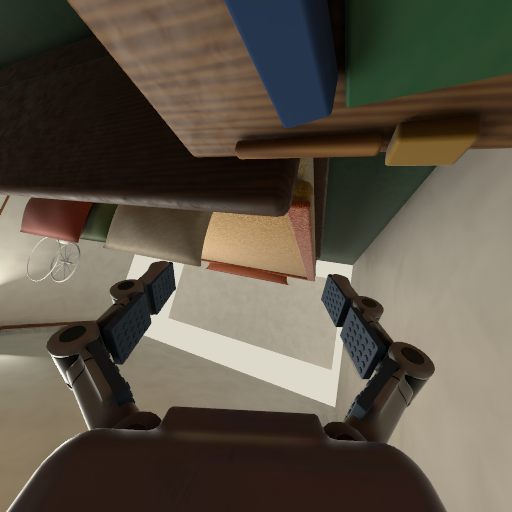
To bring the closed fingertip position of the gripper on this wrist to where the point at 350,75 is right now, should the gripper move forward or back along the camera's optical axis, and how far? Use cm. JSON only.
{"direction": "forward", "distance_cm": 5.8}

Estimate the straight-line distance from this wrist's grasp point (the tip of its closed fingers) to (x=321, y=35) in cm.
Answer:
19.9

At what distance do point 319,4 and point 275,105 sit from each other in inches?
2.75

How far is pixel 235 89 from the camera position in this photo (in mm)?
248

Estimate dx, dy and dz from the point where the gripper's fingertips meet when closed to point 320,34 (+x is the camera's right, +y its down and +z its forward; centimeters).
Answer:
(5.4, -18.9, 1.1)

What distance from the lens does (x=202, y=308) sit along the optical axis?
294.27 inches

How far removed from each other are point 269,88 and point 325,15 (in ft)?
0.203

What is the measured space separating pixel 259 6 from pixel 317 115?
9.4cm

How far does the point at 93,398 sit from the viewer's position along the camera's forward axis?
0.060m

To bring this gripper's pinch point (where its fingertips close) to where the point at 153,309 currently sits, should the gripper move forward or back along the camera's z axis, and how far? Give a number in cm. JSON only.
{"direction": "back", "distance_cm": 2.5}

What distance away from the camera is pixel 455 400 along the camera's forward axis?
0.788 metres

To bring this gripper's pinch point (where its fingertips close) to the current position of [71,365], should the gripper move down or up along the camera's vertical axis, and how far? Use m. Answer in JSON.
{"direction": "down", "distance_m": 0.022}

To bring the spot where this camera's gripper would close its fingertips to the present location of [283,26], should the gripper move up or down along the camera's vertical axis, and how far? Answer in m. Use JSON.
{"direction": "up", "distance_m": 0.184}

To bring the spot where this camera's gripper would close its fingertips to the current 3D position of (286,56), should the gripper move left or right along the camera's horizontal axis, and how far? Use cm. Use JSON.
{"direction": "right", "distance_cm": 2.9}

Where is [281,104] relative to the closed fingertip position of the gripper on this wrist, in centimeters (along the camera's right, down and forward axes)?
(3.0, -17.2, 5.8)

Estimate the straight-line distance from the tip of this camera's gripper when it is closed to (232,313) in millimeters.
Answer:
7294

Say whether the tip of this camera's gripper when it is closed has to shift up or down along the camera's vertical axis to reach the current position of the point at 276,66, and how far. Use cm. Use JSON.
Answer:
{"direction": "up", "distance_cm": 18.0}

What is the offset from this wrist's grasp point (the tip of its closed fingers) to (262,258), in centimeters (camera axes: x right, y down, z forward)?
(8.1, 1.2, 216.9)

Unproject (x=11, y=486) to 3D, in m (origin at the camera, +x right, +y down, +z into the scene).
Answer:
(-1.729, 1.630, 1.371)

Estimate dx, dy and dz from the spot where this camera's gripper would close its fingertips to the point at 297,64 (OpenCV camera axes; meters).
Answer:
(0.039, -0.177, 0.022)
